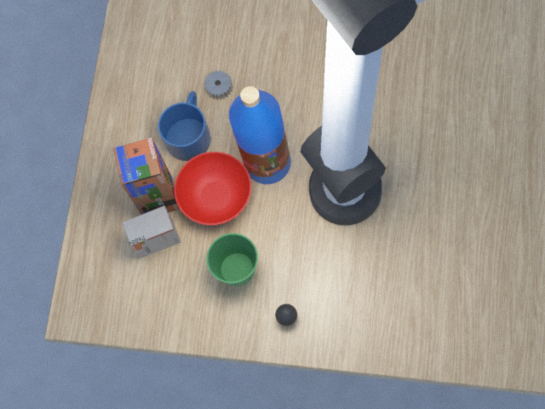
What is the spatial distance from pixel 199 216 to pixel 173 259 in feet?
0.302

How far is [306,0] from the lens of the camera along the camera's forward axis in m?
2.222

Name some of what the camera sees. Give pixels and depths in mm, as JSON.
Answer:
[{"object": "mug", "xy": [185, 129], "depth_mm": 2153}, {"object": "gear", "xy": [220, 81], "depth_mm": 2162}]

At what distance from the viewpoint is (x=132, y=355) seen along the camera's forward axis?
113.58 inches

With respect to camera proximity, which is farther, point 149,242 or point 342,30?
point 149,242

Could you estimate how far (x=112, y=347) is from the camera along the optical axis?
6.709 feet

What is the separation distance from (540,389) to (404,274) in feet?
1.009

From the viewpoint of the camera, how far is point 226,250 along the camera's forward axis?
204.7 centimetres

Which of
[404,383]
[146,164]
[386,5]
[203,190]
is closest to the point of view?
[386,5]

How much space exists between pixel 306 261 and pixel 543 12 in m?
0.666

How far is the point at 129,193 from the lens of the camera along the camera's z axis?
1971 mm

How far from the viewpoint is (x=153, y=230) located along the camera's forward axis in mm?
2008

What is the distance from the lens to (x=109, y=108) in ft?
7.171

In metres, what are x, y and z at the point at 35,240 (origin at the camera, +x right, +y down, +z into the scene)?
(-0.630, 0.096, 3.007)

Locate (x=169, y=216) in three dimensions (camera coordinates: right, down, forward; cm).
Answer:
(-18.5, 2.2, 202.3)

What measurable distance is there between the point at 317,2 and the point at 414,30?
77.4 centimetres

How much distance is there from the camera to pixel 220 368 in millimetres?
2854

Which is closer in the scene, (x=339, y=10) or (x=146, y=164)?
(x=339, y=10)
